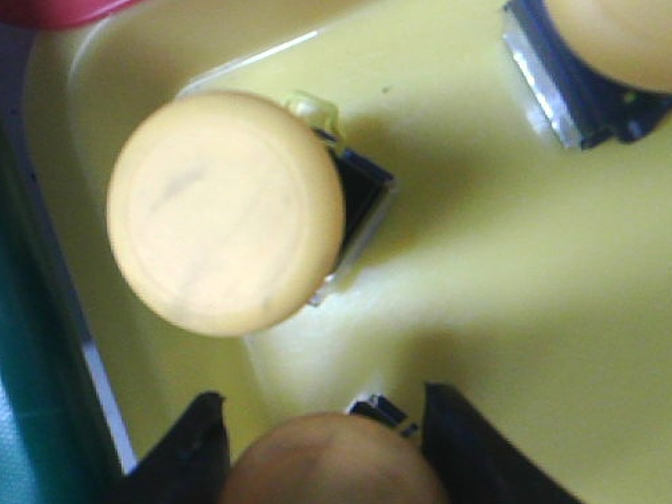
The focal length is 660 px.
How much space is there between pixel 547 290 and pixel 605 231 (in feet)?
0.066

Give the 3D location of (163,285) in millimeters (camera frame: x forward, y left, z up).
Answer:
(105, 28, -5)

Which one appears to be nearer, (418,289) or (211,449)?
(211,449)

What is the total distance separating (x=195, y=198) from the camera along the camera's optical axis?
102 mm

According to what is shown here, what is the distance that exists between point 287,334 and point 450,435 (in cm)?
9.1

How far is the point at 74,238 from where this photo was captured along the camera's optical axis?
15.0cm

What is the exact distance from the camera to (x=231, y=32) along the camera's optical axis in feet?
0.550

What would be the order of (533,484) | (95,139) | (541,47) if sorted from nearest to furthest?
(533,484) < (541,47) < (95,139)

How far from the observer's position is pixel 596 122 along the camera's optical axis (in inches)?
5.20

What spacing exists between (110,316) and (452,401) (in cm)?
8.4

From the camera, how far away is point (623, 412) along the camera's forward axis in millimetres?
168

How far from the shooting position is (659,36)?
9.0 cm

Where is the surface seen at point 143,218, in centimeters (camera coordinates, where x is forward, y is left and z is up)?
(10.4, 3.1, 0.5)

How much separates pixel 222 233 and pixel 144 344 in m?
0.065

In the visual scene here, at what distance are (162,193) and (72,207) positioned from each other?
0.059 meters

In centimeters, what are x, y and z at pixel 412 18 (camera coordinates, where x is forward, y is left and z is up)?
(17.1, -1.9, 6.0)

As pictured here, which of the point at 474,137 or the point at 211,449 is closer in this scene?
the point at 211,449

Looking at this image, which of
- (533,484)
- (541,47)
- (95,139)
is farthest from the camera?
(95,139)

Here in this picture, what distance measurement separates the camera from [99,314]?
0.148 meters

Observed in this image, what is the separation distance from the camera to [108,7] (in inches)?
5.99

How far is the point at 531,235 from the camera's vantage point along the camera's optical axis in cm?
17.0

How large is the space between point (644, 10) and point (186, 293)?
77 mm

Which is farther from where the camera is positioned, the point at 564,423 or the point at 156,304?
the point at 564,423
